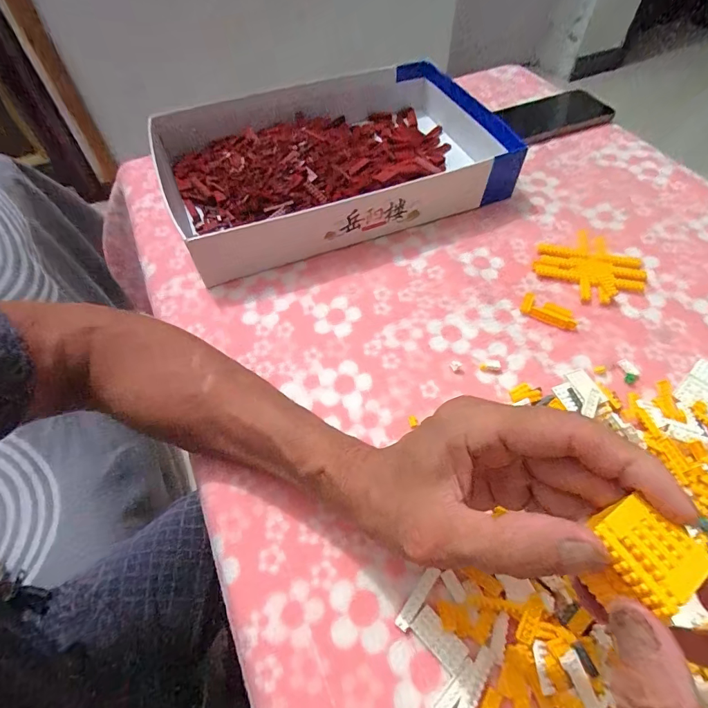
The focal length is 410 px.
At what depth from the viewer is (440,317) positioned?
37.6cm

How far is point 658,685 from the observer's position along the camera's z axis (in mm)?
133

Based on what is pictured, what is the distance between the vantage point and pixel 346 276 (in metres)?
0.401

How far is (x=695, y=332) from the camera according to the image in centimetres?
36.7

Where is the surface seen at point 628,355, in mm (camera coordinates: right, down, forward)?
(232, 1, 351)

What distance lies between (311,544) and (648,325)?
1.123ft

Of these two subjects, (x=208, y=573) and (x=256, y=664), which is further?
(x=208, y=573)

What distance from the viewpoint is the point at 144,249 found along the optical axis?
425 mm

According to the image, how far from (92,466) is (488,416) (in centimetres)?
65.1

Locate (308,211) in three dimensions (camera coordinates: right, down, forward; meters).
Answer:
(-0.041, -0.127, 0.371)

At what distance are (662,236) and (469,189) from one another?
8.21 inches

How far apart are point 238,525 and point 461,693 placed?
0.159 m

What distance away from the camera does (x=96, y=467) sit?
2.061 feet

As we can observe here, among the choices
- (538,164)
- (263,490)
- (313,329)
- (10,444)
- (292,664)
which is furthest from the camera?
(10,444)

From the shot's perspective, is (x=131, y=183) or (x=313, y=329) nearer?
(x=313, y=329)

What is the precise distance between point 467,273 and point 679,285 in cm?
20.0

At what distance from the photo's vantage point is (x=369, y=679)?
23.0 cm

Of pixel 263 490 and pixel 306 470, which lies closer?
pixel 306 470

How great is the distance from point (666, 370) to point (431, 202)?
0.259m

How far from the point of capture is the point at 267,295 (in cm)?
38.6

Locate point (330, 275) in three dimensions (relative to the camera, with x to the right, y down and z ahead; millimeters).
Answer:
(-23, -76, 402)

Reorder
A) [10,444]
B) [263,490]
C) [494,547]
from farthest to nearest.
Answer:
[10,444], [263,490], [494,547]

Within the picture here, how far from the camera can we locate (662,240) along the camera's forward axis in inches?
16.95
